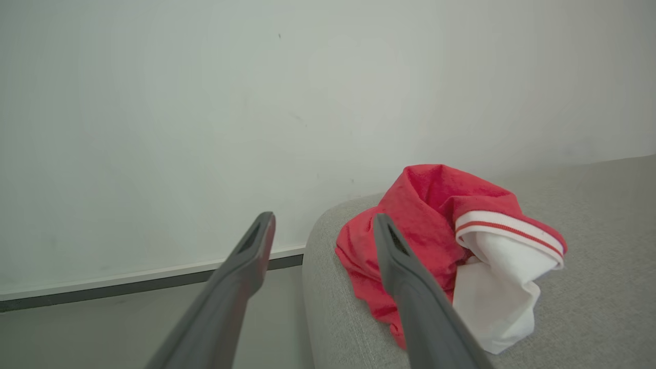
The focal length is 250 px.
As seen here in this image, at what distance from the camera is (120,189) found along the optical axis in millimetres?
566

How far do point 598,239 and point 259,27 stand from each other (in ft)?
2.017

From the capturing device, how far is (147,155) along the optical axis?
0.543m

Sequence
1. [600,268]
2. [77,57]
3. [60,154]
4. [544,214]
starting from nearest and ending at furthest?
[600,268] → [544,214] → [77,57] → [60,154]

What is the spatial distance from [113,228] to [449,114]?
2.923 ft

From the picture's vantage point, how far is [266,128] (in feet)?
1.869

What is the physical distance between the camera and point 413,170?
25.4 cm

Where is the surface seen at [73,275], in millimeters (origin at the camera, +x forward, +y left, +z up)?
(646, 681, -190)

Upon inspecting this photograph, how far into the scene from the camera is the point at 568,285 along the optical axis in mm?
227

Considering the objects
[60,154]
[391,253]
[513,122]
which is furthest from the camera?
[513,122]

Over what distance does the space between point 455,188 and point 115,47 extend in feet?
2.015

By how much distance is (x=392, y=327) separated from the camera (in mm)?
211

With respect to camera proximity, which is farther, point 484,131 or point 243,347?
point 484,131

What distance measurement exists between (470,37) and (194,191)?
2.405 ft

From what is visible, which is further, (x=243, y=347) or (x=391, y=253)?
(x=243, y=347)

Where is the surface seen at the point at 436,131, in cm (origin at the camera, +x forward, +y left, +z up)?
(65.6, -28.6, 19.1)

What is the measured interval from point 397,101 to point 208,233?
589 mm

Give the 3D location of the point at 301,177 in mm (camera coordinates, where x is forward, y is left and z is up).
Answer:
(646, 68, 70)

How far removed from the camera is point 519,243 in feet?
0.504

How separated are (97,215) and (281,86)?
53.2 cm

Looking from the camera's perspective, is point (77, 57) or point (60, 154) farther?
point (60, 154)

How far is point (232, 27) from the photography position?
1.528ft

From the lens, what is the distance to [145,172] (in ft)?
1.838
